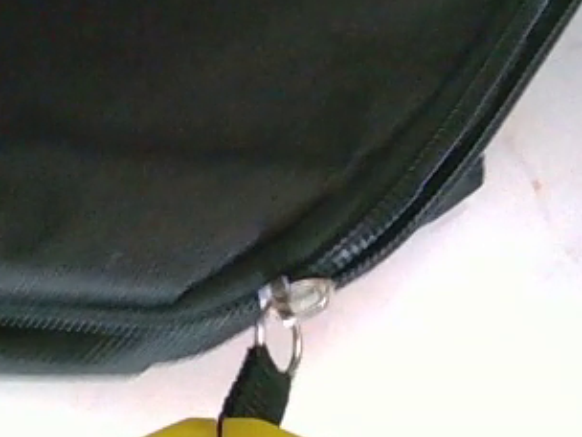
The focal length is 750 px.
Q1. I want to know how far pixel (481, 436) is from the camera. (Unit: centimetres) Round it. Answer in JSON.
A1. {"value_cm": 23}

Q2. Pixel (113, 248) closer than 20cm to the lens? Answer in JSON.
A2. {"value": true}

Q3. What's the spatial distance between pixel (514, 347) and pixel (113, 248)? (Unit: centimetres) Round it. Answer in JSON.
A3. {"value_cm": 13}

